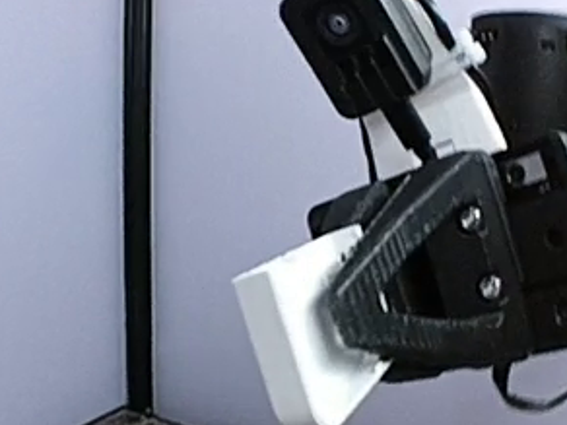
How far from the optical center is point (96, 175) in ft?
3.001

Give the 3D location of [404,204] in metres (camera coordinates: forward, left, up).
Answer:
(0.179, -0.033, 0.002)

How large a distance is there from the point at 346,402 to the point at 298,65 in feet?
2.404

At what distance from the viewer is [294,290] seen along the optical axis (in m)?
0.146

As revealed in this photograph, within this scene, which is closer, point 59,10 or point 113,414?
point 59,10

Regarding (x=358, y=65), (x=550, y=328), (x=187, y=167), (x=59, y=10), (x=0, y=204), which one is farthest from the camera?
(x=187, y=167)

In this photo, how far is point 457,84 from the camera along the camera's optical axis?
0.228 meters

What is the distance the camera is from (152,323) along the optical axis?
101.1 cm

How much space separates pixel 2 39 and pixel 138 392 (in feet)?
1.889

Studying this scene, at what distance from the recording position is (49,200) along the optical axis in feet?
2.751

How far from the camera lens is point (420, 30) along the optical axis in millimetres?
223

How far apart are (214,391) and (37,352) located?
0.273 metres

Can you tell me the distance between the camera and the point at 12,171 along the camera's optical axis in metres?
0.780

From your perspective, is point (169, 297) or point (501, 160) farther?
point (169, 297)

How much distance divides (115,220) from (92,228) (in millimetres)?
53

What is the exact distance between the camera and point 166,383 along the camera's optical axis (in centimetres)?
100.6

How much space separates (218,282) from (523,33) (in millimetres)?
727

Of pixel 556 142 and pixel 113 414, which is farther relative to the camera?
pixel 113 414

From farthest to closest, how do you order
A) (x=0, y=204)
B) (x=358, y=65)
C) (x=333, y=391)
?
(x=0, y=204)
(x=358, y=65)
(x=333, y=391)

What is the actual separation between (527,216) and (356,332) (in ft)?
0.273

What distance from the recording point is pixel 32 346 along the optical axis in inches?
32.38

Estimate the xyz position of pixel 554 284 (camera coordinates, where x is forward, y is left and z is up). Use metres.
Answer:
(0.194, -0.084, -0.021)

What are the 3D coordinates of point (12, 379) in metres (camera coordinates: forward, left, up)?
(0.791, 0.349, -0.213)
